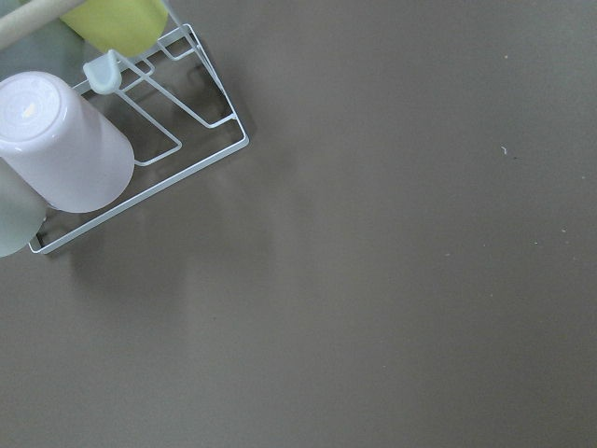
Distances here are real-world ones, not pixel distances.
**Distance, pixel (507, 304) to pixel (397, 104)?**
About 20.1cm.

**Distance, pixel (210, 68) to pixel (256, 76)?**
About 4.4cm.

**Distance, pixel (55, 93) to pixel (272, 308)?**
About 23.4cm.

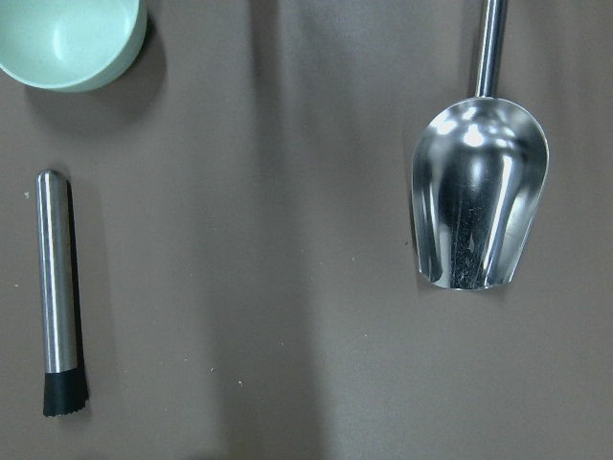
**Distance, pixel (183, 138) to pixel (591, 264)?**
About 35.0cm.

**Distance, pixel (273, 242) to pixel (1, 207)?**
About 25.3cm.

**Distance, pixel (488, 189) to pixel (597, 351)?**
About 15.6cm.

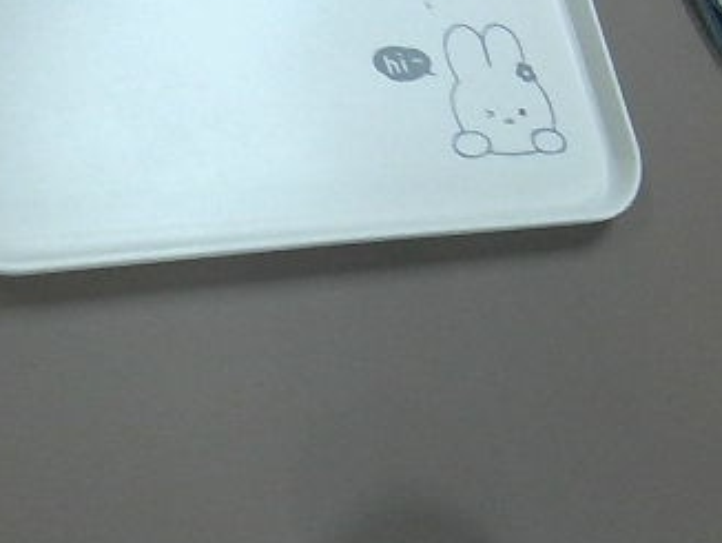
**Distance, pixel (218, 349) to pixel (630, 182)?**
About 20.7cm.

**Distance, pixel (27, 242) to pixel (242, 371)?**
About 8.3cm.

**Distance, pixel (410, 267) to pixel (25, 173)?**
About 14.8cm.

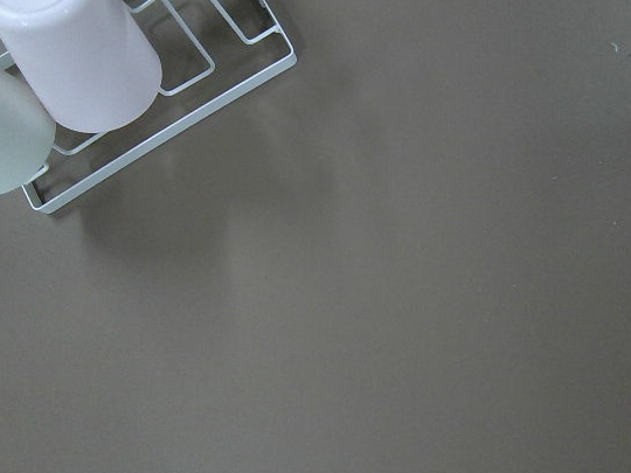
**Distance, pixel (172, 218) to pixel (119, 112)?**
About 10.3cm.

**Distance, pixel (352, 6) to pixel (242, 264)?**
About 21.3cm.

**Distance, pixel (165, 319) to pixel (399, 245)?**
About 17.6cm.

